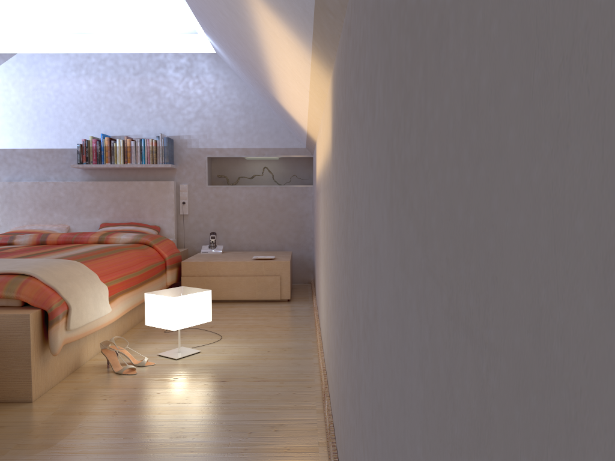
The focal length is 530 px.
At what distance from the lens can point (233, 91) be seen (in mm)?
5061

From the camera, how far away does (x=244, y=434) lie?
1.83 meters

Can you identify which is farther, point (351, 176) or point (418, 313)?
point (351, 176)

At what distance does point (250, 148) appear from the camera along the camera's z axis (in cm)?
509

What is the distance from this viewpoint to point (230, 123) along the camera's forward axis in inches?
200

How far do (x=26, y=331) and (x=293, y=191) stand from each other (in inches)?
128

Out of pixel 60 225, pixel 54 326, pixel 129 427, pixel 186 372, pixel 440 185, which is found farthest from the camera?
pixel 60 225

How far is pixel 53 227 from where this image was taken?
4.96m

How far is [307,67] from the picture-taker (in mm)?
2086

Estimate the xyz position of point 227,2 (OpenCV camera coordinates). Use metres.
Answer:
(-0.36, -1.03, 2.41)

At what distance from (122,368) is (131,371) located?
0.20ft

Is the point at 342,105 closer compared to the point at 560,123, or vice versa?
the point at 560,123

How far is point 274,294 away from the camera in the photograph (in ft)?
13.8

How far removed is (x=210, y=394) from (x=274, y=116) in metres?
3.37

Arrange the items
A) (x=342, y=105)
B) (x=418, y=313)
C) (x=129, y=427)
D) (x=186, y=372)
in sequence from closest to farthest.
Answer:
(x=418, y=313) → (x=342, y=105) → (x=129, y=427) → (x=186, y=372)

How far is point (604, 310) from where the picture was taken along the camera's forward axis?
0.59ft

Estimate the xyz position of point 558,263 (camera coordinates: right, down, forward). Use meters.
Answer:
(0.10, 0.01, 0.21)

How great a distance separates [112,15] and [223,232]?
2.12 meters

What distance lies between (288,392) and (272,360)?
0.46 m

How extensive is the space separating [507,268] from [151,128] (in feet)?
16.9

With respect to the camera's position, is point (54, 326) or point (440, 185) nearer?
point (440, 185)

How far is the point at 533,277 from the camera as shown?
0.23 meters

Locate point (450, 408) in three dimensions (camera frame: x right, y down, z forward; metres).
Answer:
(0.10, 0.12, 0.37)
